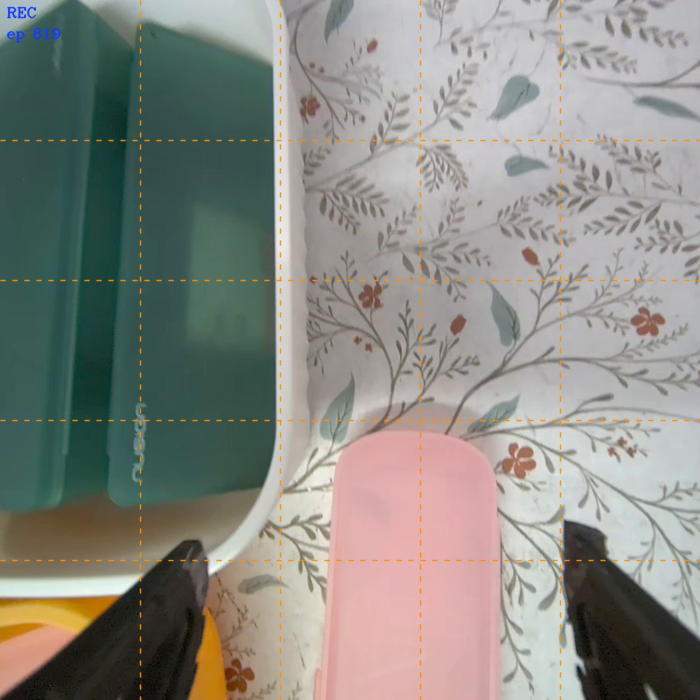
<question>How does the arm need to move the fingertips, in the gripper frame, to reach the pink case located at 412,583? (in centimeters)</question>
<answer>1 right, then 9 down, then 5 forward</answer>
